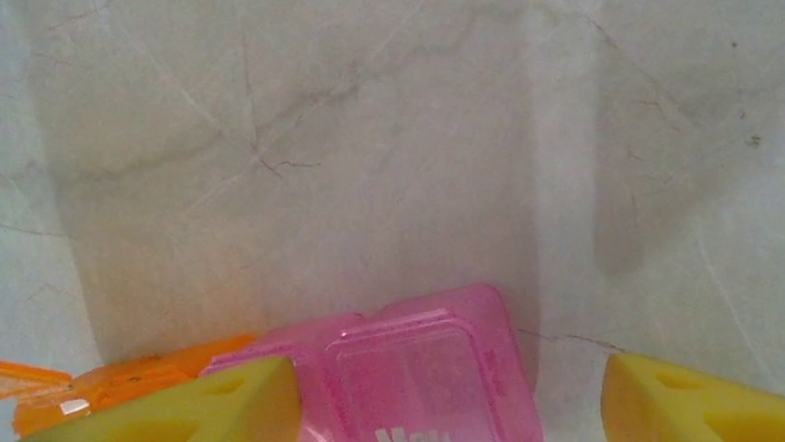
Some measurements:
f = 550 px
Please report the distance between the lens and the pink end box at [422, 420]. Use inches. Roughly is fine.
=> Estimated at 3 inches.
